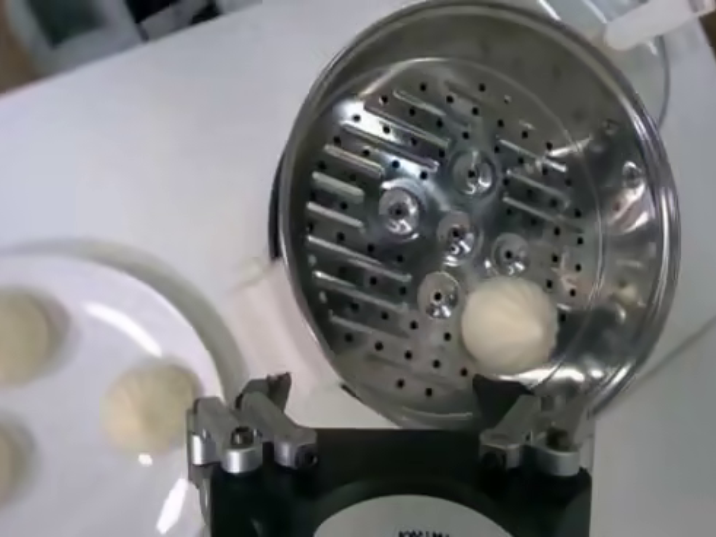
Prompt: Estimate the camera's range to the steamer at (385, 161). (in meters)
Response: Roughly 0.375 m.

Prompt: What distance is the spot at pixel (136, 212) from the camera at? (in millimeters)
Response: I'd estimate 462 mm.

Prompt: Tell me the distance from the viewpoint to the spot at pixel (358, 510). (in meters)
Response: It's 0.126 m away.

